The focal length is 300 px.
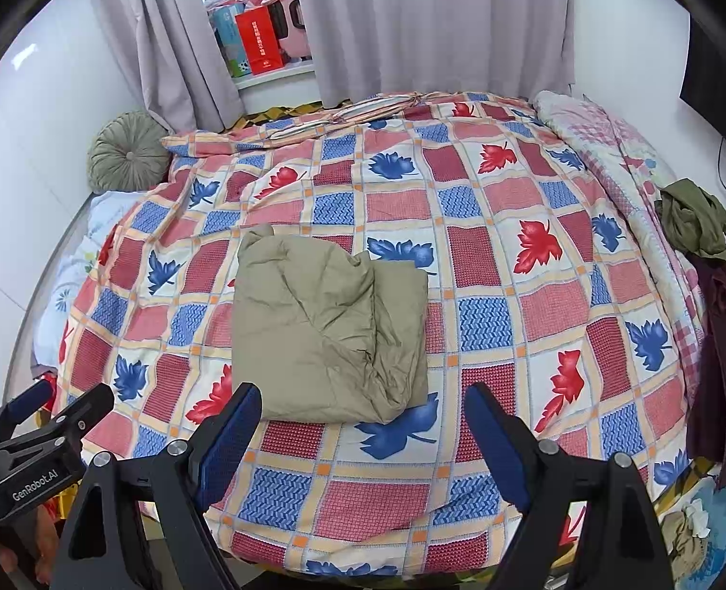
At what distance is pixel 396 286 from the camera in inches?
17.06

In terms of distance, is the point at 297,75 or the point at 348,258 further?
the point at 297,75

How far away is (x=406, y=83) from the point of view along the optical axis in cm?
86.7

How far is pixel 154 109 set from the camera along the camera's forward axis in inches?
29.51

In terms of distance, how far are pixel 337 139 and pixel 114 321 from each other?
0.805 m

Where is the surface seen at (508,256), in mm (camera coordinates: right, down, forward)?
(297, -82, 550)

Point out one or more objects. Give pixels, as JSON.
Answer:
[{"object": "crumpled olive cloth", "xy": [694, 220]}]

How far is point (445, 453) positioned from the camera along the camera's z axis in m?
0.374

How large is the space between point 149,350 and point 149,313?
0.337 ft

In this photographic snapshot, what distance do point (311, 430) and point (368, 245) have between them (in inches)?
15.04

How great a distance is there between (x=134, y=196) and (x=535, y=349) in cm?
116.6

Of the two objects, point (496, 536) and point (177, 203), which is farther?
point (177, 203)

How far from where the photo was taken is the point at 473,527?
11.32 inches

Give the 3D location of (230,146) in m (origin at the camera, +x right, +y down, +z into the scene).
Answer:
(-0.434, -0.498, 0.816)

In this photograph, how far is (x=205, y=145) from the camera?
0.814 m

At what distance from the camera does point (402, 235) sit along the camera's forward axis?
0.614 metres

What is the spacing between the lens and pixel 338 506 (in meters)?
0.333
